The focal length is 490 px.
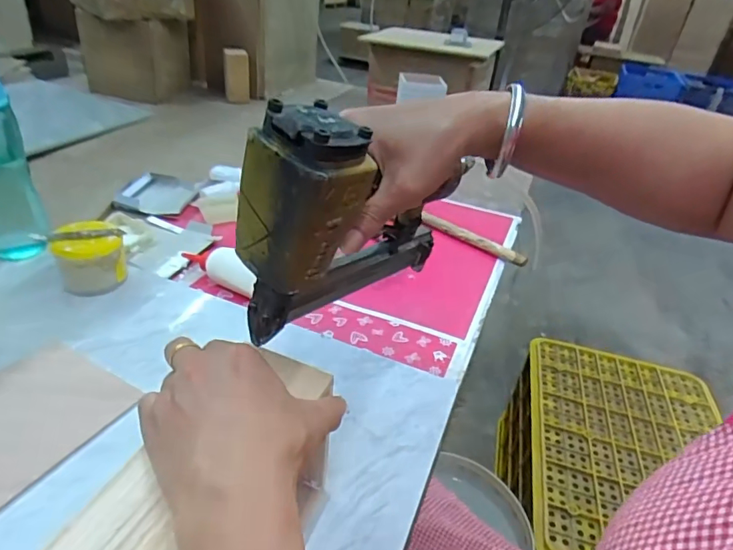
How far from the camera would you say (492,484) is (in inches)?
32.68

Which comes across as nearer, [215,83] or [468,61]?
[468,61]

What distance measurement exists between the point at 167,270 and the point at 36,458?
333 mm

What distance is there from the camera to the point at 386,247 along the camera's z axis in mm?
431

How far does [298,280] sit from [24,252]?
0.560 metres

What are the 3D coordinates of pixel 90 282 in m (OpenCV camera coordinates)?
(-0.343, 0.009, 0.608)

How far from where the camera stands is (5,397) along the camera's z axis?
459mm

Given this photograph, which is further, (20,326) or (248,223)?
(20,326)

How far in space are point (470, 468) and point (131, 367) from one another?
0.586 m

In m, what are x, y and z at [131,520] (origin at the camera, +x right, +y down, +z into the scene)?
(-0.120, 0.125, 0.251)

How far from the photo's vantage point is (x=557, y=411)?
41.89 inches

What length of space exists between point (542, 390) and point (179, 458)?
1008 millimetres

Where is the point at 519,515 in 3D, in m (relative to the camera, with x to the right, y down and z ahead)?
(0.241, 0.380, 0.785)

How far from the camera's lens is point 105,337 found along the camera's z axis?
555mm

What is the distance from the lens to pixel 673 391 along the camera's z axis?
1157 millimetres

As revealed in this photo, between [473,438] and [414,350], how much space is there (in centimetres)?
91.1

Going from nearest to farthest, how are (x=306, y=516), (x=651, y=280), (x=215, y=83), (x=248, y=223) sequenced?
(x=248, y=223), (x=306, y=516), (x=215, y=83), (x=651, y=280)

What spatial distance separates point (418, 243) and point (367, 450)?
7.90 inches

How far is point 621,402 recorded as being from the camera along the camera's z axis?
1.110 meters

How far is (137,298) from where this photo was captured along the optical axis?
0.613 metres

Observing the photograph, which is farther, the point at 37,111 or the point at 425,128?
the point at 37,111

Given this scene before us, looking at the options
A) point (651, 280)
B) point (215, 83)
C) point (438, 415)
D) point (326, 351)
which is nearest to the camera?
point (438, 415)

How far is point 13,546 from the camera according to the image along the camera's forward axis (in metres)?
0.361
